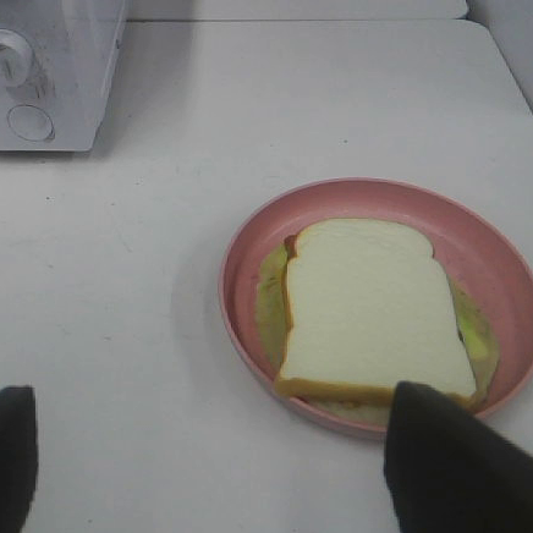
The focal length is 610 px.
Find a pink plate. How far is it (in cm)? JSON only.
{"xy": [476, 256], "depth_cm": 43.5}
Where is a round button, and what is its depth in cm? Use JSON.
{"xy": [31, 122], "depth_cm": 50.0}
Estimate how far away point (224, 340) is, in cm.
41.0
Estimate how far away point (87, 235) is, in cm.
47.8
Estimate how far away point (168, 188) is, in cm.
51.1
